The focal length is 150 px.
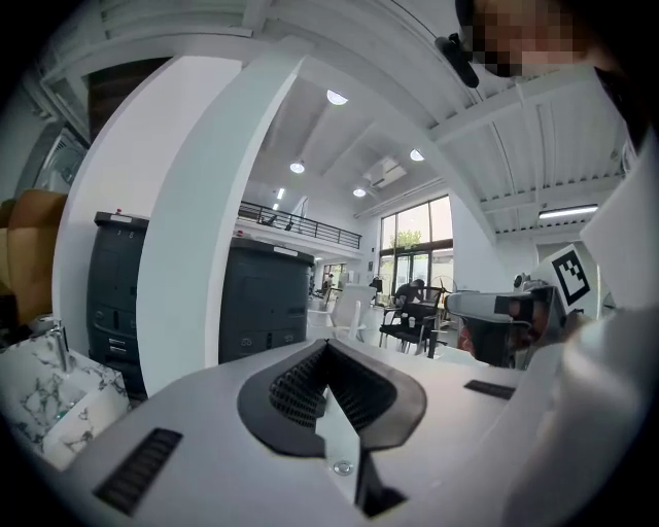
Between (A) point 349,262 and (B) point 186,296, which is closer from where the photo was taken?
(B) point 186,296

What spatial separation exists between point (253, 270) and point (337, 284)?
264.25 inches

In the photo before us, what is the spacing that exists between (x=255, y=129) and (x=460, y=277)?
199.64 inches

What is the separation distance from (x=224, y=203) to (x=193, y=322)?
0.322 meters

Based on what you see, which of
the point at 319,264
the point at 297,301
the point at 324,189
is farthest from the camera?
the point at 319,264

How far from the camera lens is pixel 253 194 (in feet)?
17.929

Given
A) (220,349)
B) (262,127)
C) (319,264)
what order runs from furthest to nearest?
(319,264)
(220,349)
(262,127)

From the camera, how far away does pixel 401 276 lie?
5481mm

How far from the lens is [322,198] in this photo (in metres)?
6.378

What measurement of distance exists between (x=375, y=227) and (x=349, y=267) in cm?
218.2

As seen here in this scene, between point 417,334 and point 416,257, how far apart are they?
170.32 inches

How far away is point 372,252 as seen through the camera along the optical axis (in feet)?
21.782

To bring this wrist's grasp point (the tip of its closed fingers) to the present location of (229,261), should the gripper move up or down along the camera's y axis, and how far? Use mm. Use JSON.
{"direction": "up", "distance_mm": 62}

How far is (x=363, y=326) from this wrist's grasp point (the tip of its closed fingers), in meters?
1.121

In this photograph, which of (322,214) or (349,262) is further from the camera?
(349,262)

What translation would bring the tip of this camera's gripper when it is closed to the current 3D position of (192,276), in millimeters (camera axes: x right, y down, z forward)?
(-343, -23, 203)

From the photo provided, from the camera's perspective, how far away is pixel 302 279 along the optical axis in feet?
2.786

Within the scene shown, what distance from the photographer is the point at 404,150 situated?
4.069 meters

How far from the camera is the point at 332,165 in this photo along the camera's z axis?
17.539ft

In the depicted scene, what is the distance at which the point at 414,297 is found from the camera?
1.869 m

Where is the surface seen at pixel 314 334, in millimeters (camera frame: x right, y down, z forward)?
(-101, 548, 1150)

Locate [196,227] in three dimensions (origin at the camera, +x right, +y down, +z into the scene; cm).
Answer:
(-33.2, -9.2, 32.0)

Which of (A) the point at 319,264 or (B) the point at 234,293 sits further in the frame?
(A) the point at 319,264

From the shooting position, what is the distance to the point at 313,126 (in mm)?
3876

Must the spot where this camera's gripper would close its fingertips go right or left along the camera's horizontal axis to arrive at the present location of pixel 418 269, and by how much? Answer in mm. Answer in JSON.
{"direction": "right", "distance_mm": 3127}

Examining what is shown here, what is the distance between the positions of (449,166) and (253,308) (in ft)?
7.427

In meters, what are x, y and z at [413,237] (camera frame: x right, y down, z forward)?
(3.135, -0.983, 5.213)
